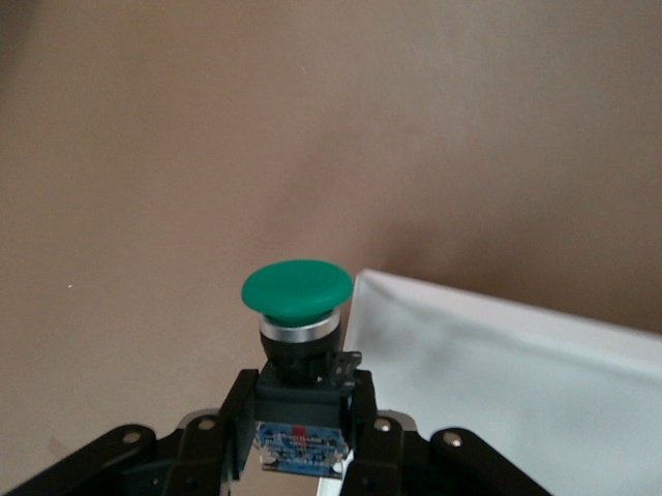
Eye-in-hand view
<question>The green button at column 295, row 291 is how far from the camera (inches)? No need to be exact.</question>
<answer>5</answer>
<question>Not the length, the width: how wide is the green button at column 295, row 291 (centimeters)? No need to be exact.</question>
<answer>4</answer>
